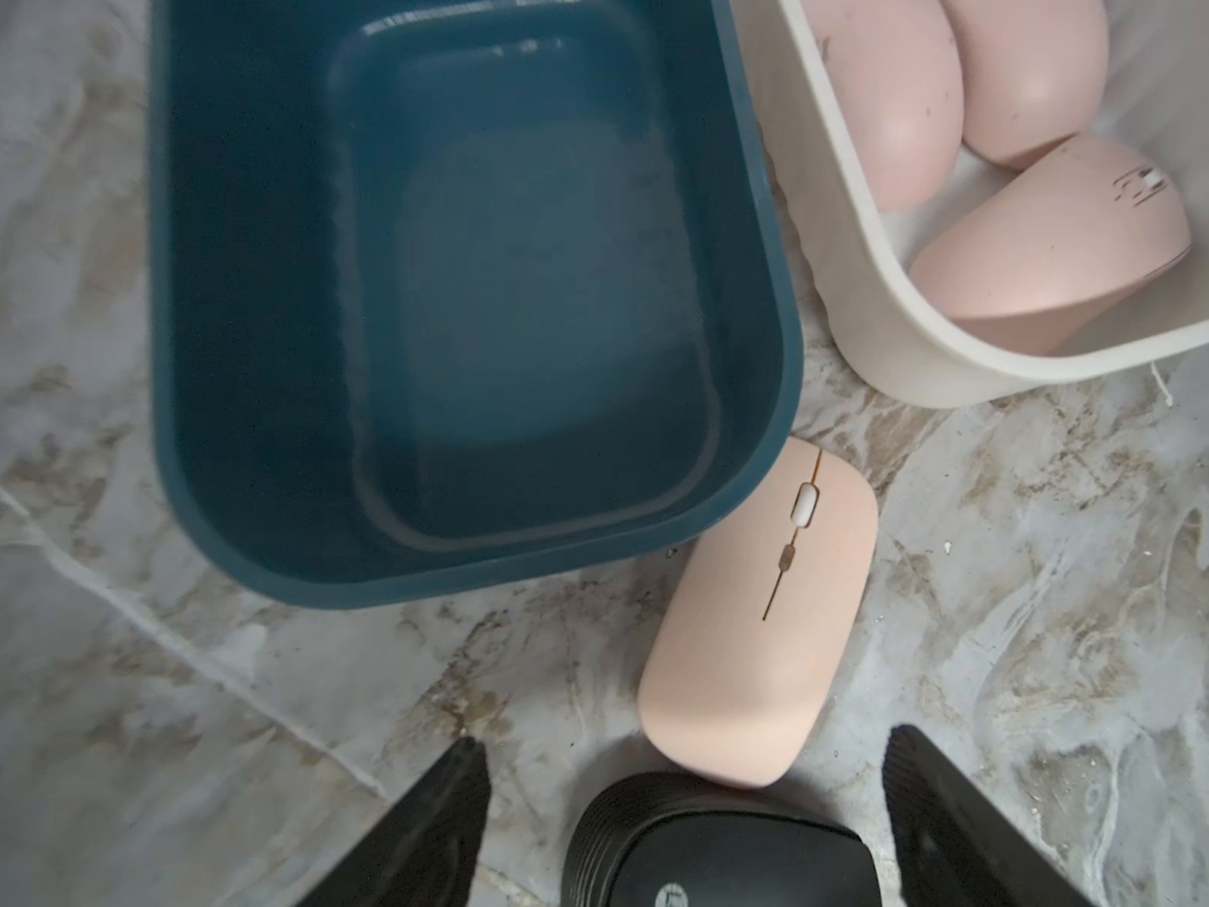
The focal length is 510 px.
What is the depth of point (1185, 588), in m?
0.186
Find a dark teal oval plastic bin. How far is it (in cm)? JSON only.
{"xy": [476, 329], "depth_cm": 19.3}
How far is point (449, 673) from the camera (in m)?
0.175
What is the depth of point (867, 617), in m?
0.183
